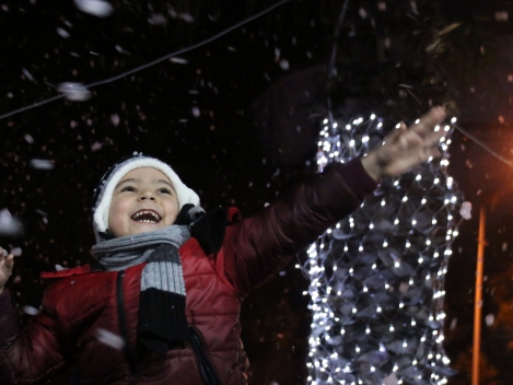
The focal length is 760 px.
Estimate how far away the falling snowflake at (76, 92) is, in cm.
875.8
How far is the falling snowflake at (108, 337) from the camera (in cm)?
277.0
